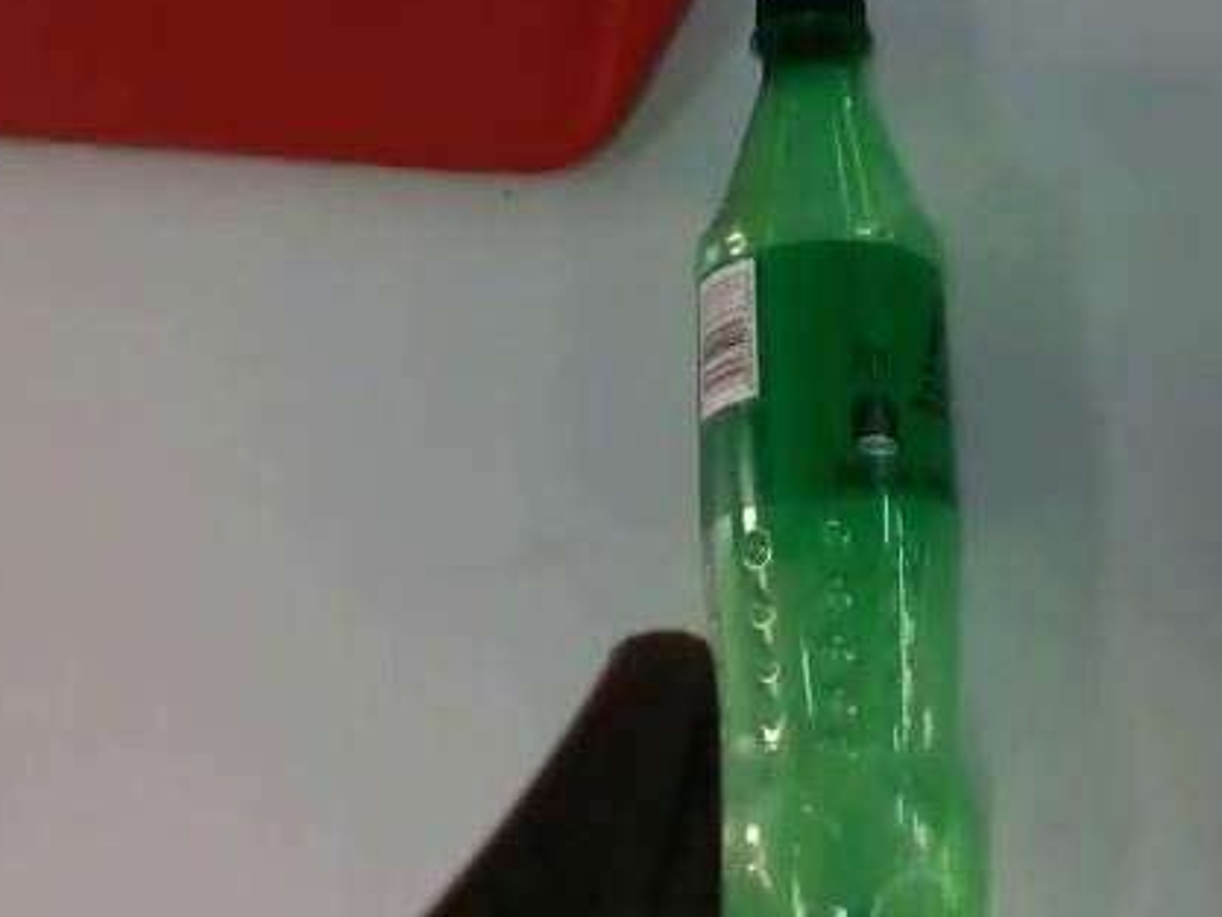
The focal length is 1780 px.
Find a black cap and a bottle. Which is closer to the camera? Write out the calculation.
Black cap: at (810, 10), depth ≈ 46.3 cm
Bottle: at (830, 476), depth ≈ 39.7 cm
Compare the depths: 39.7 < 46.3
Answer: bottle
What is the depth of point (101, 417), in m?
0.496
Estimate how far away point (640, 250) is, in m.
0.491
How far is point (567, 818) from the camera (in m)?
0.090
